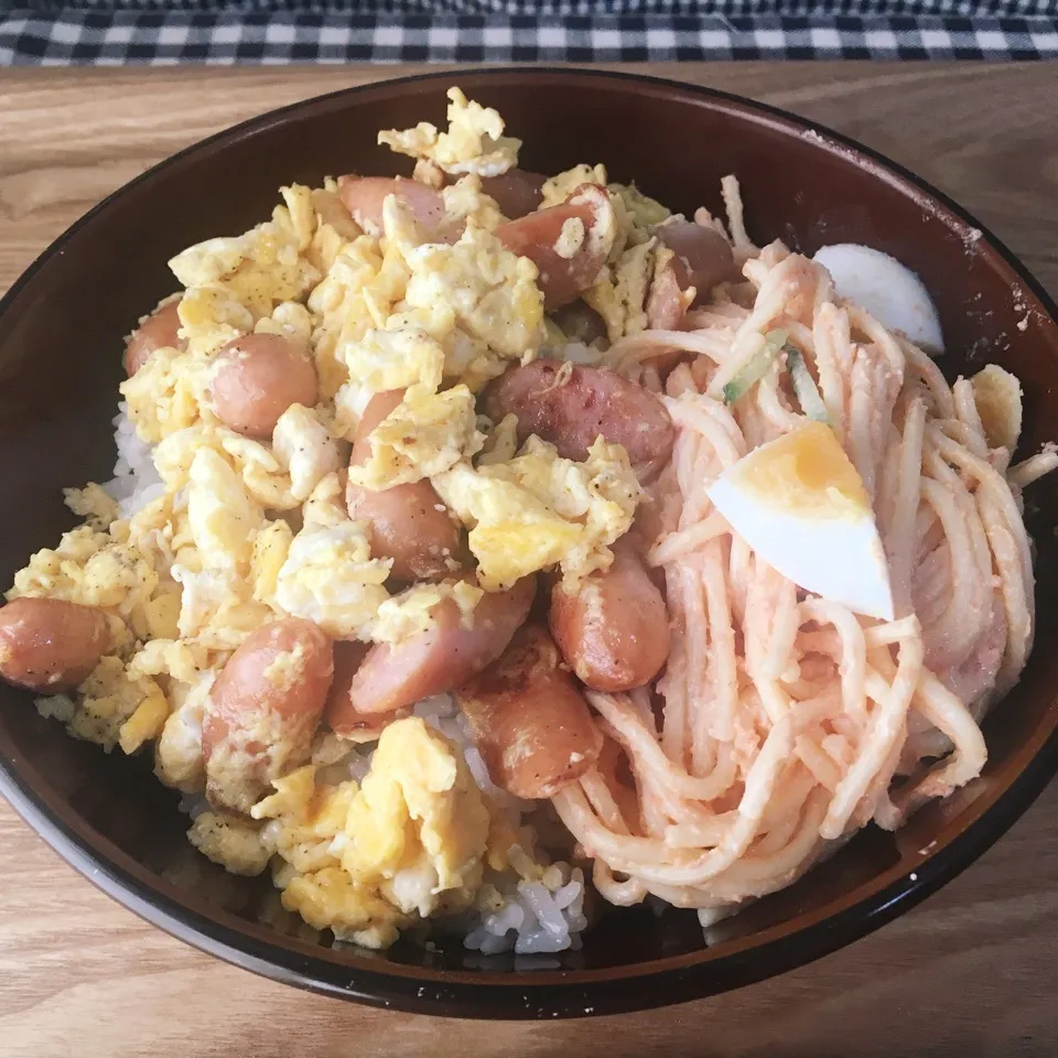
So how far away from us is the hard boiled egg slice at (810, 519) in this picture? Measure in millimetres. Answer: About 256mm.
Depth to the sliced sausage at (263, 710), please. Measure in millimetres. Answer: It's roughly 255mm from the lens.
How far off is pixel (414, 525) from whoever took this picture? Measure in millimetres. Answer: About 262mm from the camera.
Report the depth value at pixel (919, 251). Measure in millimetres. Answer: Maybe 313mm.
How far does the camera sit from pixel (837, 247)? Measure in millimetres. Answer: The camera is 325mm from pixel (837, 247).
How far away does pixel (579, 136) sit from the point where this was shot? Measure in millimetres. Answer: Estimated at 335mm.
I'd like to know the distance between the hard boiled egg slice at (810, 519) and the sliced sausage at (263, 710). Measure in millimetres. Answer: Roughly 95mm in a straight line.
